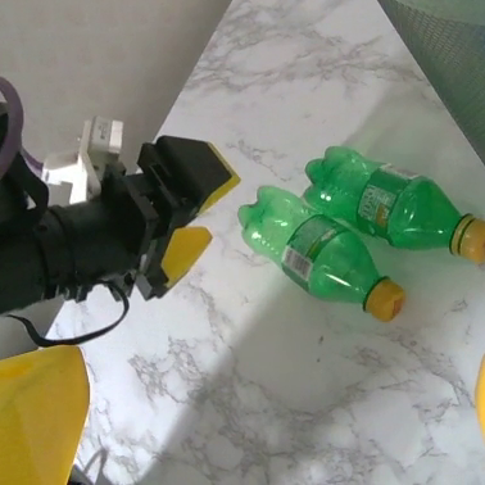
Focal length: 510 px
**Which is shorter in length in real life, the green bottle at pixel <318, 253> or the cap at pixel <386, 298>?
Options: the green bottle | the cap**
the cap

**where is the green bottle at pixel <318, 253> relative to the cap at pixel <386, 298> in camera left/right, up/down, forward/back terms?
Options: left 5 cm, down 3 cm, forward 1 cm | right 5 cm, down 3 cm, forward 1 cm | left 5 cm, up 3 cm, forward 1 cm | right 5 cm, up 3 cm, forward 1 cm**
left 5 cm, up 3 cm, forward 1 cm

